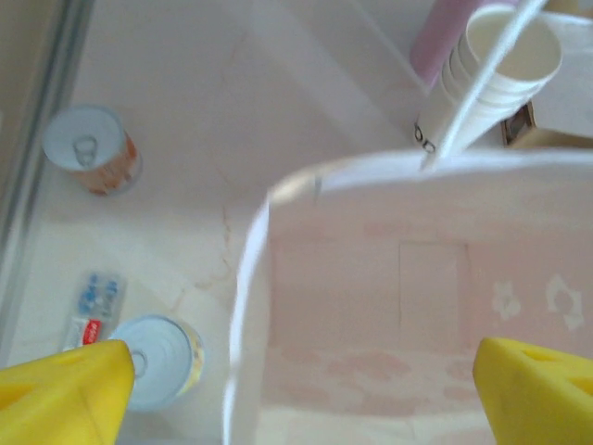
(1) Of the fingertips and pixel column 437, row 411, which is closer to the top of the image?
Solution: the fingertips
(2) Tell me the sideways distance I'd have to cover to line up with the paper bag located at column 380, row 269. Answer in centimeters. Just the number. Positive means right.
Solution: +8.8
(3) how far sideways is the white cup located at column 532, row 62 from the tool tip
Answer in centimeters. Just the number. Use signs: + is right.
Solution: +19.6
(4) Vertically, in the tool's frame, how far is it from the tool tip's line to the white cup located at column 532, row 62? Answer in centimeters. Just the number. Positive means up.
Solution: +6.1
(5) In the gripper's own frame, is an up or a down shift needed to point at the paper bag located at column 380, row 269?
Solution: down
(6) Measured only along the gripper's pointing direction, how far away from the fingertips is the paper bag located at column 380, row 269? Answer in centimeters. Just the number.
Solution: 26.9
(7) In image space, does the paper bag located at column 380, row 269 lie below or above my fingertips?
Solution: above
